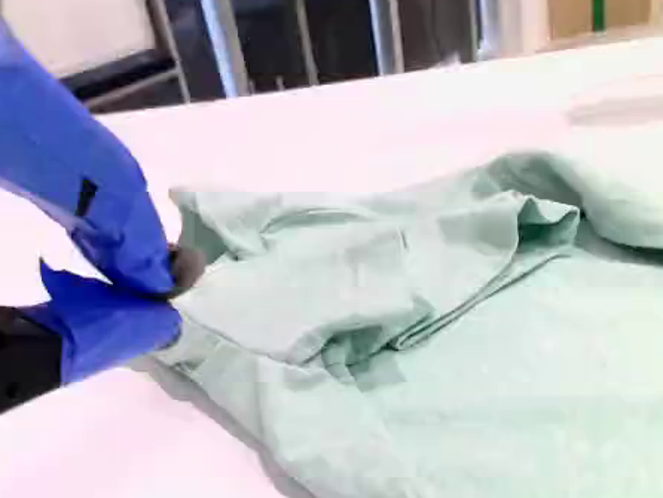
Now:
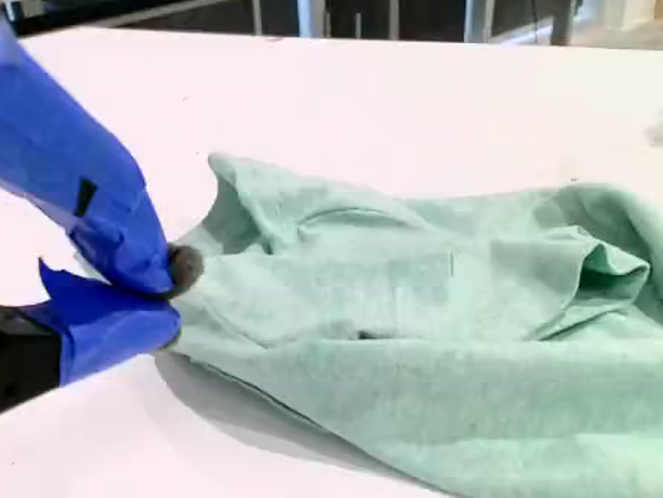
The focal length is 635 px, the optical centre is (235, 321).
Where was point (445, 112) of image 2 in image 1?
[377, 133]
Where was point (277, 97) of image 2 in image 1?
[218, 148]
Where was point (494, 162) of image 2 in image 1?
[433, 165]
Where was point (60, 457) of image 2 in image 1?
[68, 492]
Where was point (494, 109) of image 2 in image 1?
[422, 123]
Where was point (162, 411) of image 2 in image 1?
[164, 431]
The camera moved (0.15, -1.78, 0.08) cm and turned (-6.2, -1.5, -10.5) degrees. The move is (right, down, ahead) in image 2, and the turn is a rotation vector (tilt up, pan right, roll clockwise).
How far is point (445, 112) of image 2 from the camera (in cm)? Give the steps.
Match in image 1: (377, 133)
Lens distortion: too large to triangulate
Depth ≈ 43.0 cm
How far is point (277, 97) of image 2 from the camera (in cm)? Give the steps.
Match in image 1: (218, 148)
Lens distortion: too large to triangulate
Depth ≈ 53.3 cm
